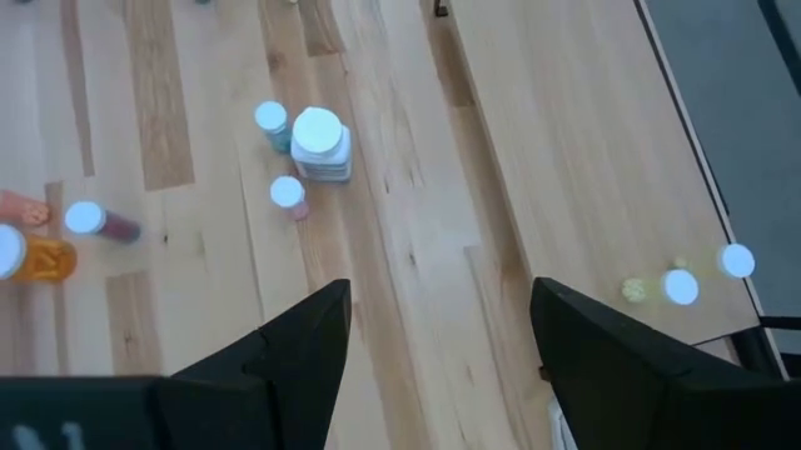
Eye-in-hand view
**Question:** From the wrist camera view, how far is the small white-capped yellowish medicine bottle at (321, 135) from the fingertips in meters? Round it.
**Answer:** 0.25

